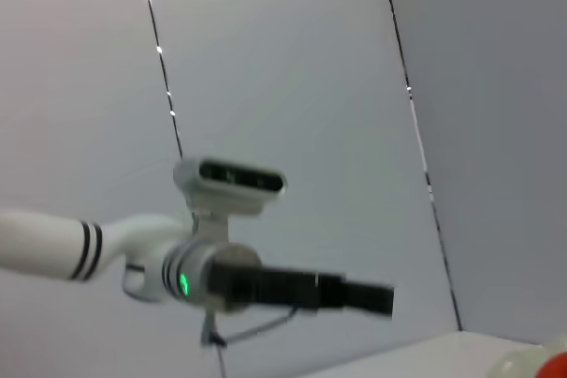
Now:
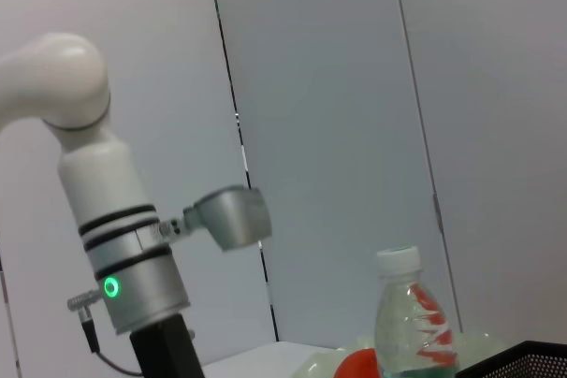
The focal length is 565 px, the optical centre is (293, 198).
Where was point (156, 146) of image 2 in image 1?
[330, 137]
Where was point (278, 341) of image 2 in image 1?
[461, 330]
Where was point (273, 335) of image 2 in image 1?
[455, 323]
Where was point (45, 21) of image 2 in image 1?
[225, 28]
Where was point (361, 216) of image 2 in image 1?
[555, 201]
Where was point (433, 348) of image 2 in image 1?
out of view
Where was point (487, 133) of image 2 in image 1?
out of view
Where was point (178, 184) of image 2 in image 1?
[352, 173]
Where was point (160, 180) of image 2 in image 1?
[335, 170]
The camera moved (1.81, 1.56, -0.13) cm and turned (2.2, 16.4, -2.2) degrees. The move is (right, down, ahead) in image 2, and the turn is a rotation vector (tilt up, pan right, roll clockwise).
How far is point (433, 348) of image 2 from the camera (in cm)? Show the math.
In image 1: out of view, so can't triangulate
Estimated depth ≈ 40.4 cm
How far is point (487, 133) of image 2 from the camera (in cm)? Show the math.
In image 1: out of view, so can't triangulate
Estimated depth ≈ 60.9 cm
